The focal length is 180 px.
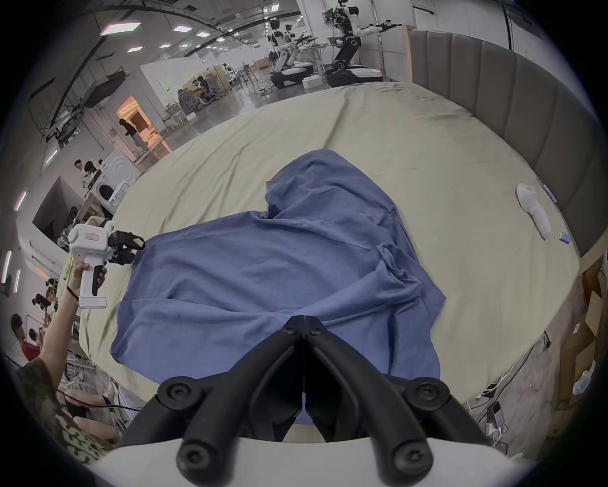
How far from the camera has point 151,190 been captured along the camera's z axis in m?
0.593

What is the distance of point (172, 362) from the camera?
0.662ft

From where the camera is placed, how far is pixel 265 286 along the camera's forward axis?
0.235 meters

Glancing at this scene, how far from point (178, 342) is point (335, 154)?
0.449 metres

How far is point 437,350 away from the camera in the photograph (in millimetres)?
147

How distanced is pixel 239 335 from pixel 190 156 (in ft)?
2.502

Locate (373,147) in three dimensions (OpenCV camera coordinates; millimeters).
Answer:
(155, -214, 345)

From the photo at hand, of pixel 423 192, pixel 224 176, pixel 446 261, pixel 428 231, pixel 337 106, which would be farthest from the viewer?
pixel 337 106

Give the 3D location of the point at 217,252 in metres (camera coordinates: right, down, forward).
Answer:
(-0.149, 0.015, 0.289)

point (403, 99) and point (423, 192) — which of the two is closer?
point (423, 192)

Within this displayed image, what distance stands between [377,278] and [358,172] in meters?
0.202

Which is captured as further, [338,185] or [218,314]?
[338,185]

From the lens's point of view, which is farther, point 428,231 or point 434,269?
point 428,231

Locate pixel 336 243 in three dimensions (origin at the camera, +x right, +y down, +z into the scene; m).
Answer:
(0.043, 0.000, 0.240)

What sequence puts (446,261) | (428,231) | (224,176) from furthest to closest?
(224,176) > (428,231) > (446,261)

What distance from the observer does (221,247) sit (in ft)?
0.961

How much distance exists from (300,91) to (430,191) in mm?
3205

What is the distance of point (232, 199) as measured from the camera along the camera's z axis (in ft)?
1.187

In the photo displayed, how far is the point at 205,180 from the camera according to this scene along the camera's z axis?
448 mm

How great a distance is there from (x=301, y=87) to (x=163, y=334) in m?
3.740

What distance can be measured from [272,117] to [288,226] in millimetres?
582

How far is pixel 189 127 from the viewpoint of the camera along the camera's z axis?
11.104ft

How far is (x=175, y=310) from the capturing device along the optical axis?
24.5 cm
